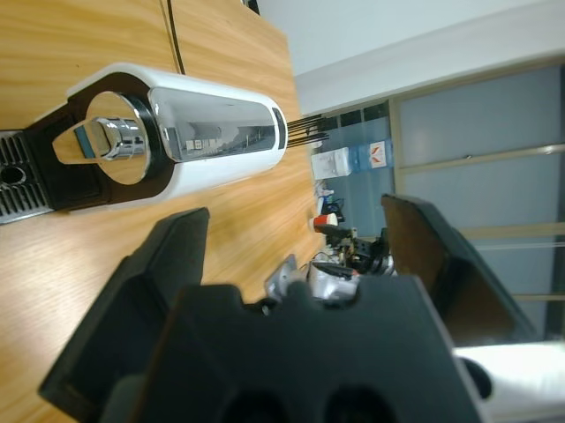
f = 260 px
What's the camera's distance to point column 492, row 260, in metres?
2.30 m

What's the camera's distance to point column 275, row 55, in metres?
0.83 m

What's the camera's distance to point column 73, row 297, in metres?
0.30 m

What's the camera's distance to point column 239, row 107, in metres?
0.25 m

What's the camera's distance to point column 368, row 81, in metres?
1.99 m

What's the camera's distance to point column 98, row 187, in metres?
0.23 m

